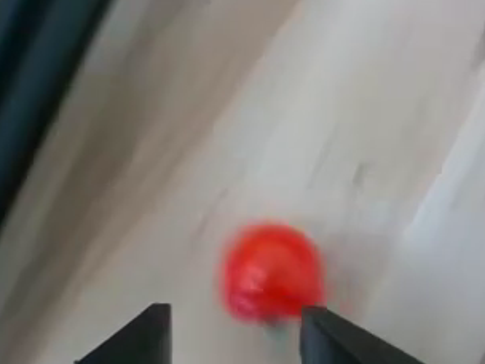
Measured across, the red cherry at (273, 270) comes to 1 in.
From the lens, the red cherry at (273, 270) is about 5 in away.
